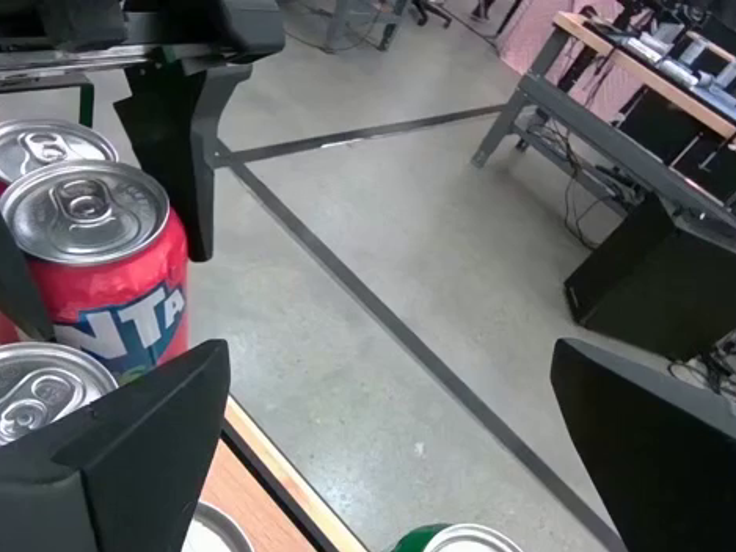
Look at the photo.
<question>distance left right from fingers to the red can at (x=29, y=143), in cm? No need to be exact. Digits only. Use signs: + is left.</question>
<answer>15</answer>
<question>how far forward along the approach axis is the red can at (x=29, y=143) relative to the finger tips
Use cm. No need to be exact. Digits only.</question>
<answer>13</answer>
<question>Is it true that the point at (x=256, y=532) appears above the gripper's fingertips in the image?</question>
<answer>no</answer>
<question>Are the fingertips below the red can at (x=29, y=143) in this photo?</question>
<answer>yes</answer>
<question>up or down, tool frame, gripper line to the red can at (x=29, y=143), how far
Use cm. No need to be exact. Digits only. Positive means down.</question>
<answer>-3</answer>
